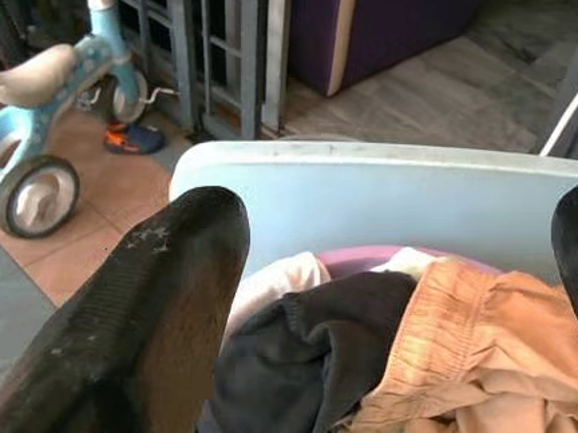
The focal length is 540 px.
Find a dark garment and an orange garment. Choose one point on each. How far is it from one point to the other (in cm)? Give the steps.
Dark garment: at (300, 365), depth ≈ 27.2 cm
Orange garment: at (493, 386), depth ≈ 29.4 cm
Difference across the image ≈ 10.4 cm
Depth difference = 29.4 − 27.2 = 2.2 cm
Total distance = √(difference across the image² + depth difference²) = √(10.4² + 2.2²) = 10.6 cm
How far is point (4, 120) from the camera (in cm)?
107.0
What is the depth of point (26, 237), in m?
1.02
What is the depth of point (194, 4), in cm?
118.2
